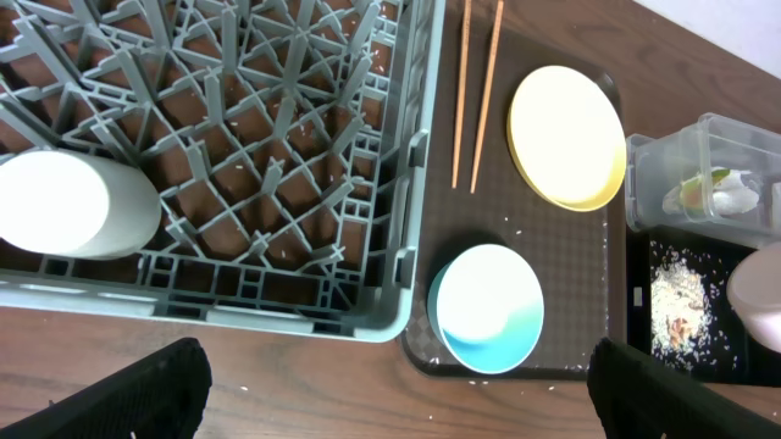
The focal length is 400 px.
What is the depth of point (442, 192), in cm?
42.5
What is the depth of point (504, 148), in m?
0.464
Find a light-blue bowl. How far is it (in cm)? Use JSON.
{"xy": [492, 355], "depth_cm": 38.9}
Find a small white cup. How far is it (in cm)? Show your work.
Position in the image: (79, 200)
Edge pixels: (80, 154), (80, 256)
Size in the image = 256 − 154 = 102 px
Real size ≈ 6.0 cm
Depth = focal length × real size ÷ size in the image = 400 × 6.0 ÷ 102 = 23.5 cm
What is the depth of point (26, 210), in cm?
21.3
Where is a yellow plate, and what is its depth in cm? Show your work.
Position in the image: (565, 132)
Edge pixels: (566, 67), (566, 207)
Size in the image = 207 − 67 = 140 px
Real size ≈ 17.9 cm
Depth = focal length × real size ÷ size in the image = 400 × 17.9 ÷ 140 = 51.1 cm
